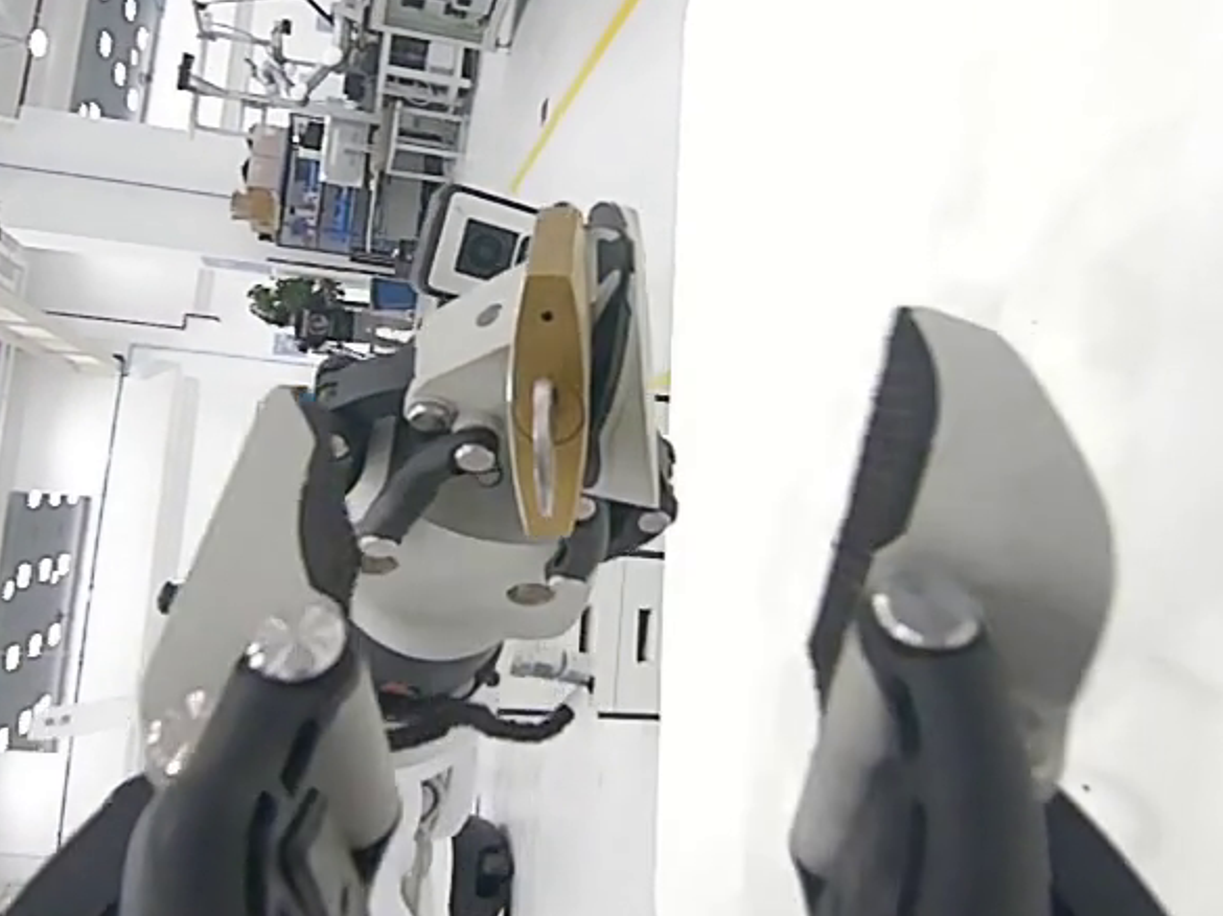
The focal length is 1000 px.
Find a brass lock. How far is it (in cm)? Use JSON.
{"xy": [555, 375], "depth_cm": 16.8}
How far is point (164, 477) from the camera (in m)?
6.208
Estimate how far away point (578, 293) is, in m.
0.168
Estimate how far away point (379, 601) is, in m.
0.243
